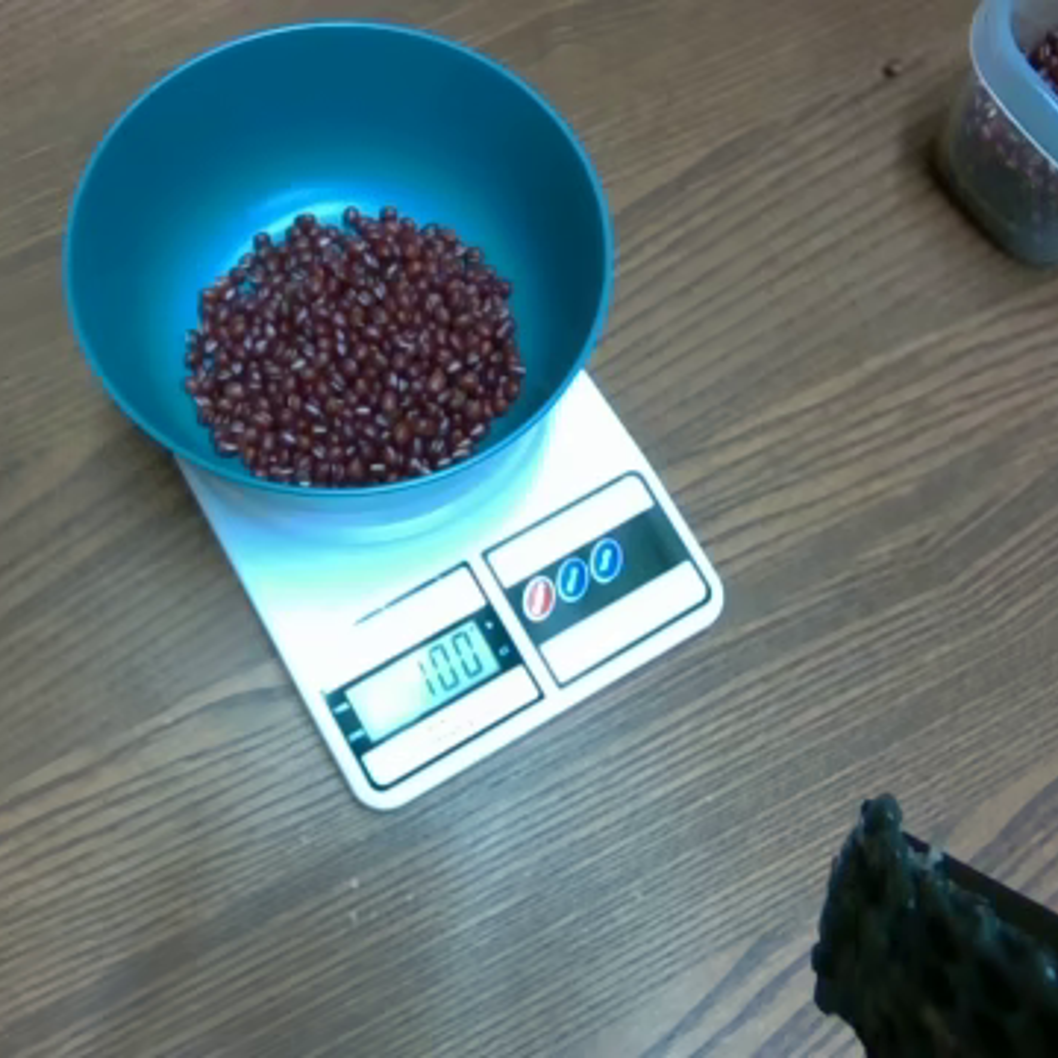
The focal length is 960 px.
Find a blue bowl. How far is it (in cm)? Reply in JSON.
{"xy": [336, 116], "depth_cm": 34.2}
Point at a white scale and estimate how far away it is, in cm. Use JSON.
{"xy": [465, 601], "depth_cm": 34.1}
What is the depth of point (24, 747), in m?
0.343
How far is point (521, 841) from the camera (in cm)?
33.5
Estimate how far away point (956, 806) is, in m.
0.339
